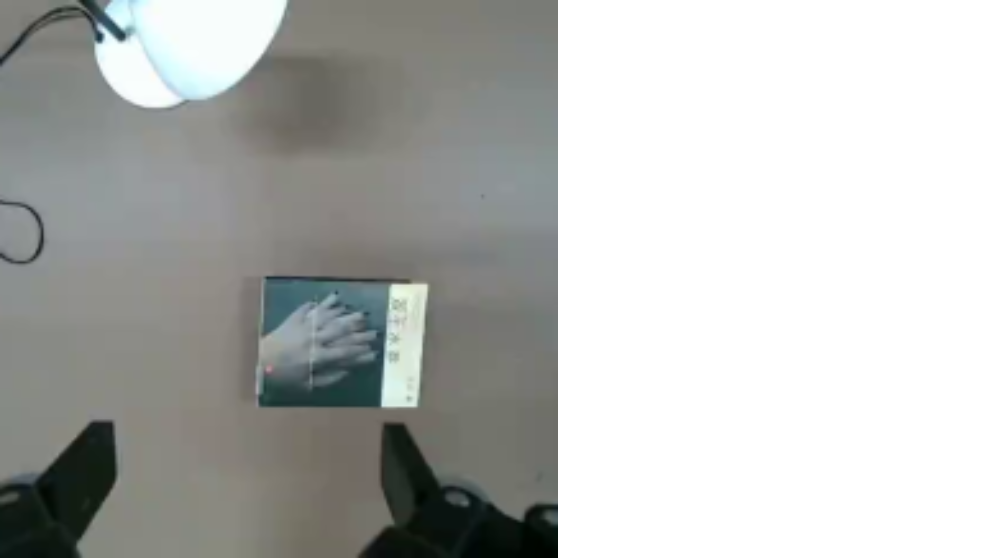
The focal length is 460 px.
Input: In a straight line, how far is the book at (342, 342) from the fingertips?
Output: 42.5 cm
